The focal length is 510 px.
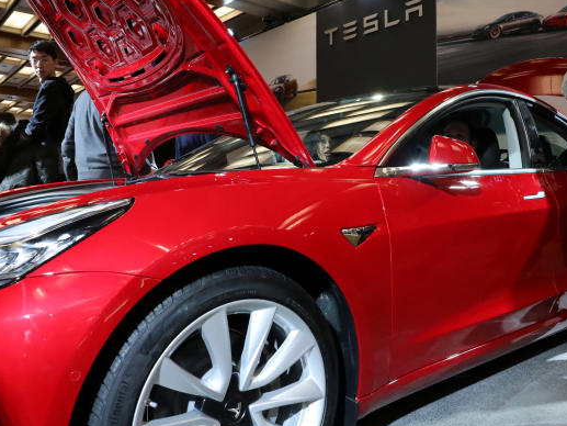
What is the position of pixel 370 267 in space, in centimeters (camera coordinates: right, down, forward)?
(22, 14, 134)

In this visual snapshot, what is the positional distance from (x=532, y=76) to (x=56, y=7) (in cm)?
519

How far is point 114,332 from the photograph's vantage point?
99 cm

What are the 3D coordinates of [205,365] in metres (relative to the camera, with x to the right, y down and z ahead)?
(-0.18, 0.35, 1.19)

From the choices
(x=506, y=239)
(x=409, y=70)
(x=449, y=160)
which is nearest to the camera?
(x=449, y=160)

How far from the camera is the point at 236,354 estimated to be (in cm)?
124

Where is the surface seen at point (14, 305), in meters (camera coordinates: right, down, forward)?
(-0.47, 0.16, 0.88)

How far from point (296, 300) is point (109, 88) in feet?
4.38

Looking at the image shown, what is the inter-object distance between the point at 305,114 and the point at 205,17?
790mm

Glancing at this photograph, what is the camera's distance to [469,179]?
1666 millimetres

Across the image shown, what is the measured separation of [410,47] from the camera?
6963 millimetres

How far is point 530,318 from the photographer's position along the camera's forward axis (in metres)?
1.86

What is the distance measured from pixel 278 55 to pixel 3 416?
888 cm

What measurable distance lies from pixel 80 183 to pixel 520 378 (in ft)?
6.11

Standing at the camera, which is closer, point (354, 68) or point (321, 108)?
point (321, 108)

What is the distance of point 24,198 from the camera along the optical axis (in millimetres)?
1512

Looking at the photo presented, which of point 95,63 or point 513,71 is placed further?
point 513,71

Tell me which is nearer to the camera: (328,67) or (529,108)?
(529,108)

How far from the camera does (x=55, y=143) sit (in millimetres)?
3273

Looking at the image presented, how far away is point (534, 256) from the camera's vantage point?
184 centimetres

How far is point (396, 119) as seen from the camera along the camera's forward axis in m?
1.64

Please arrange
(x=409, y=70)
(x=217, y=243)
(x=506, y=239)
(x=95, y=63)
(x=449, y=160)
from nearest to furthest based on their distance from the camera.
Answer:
1. (x=217, y=243)
2. (x=449, y=160)
3. (x=506, y=239)
4. (x=95, y=63)
5. (x=409, y=70)

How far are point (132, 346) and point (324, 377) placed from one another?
513 mm
